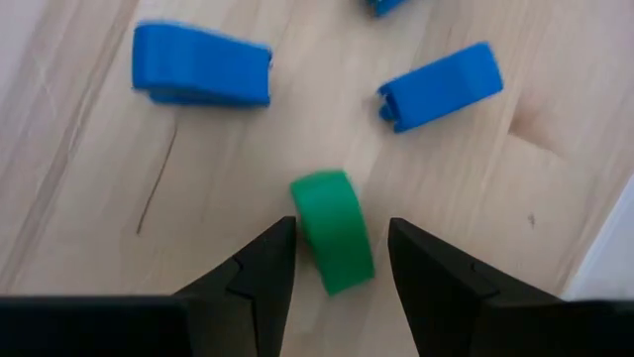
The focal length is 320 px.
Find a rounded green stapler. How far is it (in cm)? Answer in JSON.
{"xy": [333, 230], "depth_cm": 9.6}
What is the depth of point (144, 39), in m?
0.08
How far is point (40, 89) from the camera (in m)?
0.10
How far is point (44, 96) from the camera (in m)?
0.10
